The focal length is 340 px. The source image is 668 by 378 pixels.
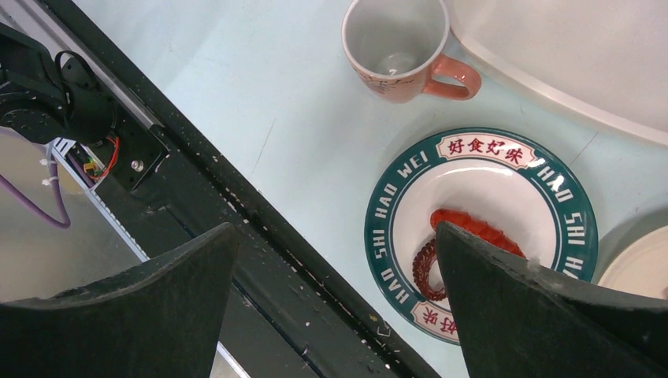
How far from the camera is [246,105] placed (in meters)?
0.394

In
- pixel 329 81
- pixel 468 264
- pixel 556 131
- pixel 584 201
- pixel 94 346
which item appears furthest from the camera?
pixel 329 81

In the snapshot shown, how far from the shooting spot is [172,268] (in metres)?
0.093

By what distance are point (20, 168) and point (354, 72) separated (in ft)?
1.538

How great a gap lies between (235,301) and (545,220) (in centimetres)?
32.4

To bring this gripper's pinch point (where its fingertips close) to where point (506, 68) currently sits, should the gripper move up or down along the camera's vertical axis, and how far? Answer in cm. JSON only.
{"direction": "up", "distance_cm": 11.1}

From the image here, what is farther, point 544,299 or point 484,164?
point 484,164

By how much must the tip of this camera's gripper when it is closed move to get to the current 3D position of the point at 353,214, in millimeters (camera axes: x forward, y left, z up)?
(207, -18, -8)

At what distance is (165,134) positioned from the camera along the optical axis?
16.38 inches

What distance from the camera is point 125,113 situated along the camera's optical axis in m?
0.417

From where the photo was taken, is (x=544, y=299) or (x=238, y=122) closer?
(x=544, y=299)

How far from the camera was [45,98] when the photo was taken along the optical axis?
314 mm

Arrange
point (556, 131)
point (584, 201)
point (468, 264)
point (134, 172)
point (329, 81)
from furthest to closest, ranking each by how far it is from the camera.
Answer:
point (134, 172) → point (329, 81) → point (556, 131) → point (584, 201) → point (468, 264)

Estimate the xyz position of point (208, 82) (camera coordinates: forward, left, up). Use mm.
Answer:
(408, 155, 131)

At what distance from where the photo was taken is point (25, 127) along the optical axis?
1.058ft

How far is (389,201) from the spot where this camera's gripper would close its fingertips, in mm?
193

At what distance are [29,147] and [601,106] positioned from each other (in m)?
0.680

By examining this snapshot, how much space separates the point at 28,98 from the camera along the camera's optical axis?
0.308m

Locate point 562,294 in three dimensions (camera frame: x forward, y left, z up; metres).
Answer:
(0.070, -0.047, -0.022)

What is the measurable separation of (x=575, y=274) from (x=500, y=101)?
172mm

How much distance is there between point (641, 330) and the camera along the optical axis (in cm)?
5.0

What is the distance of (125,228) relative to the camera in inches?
16.16

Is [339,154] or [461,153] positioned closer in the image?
[461,153]

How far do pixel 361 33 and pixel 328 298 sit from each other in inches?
10.24

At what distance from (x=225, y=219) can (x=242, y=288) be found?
0.080 meters

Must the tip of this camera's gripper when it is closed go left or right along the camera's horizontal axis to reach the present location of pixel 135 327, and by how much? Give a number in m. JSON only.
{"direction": "left", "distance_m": 0.044}

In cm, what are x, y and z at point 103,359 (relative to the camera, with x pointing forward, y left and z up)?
(6.5, 4.6, -3.3)
